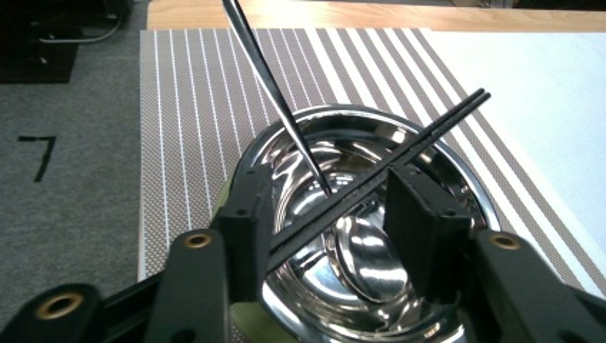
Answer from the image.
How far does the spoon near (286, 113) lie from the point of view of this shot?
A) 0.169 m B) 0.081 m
A) 0.169 m

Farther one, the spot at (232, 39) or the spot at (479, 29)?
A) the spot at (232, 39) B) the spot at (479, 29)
B) the spot at (479, 29)

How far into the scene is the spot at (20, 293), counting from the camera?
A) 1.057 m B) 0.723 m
B) 0.723 m

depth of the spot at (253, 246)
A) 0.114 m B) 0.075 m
B) 0.075 m

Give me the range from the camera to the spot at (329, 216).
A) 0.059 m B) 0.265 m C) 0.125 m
C) 0.125 m

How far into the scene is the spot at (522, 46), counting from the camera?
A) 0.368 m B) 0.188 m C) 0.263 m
A) 0.368 m

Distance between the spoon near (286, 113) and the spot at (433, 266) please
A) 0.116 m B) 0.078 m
A) 0.116 m

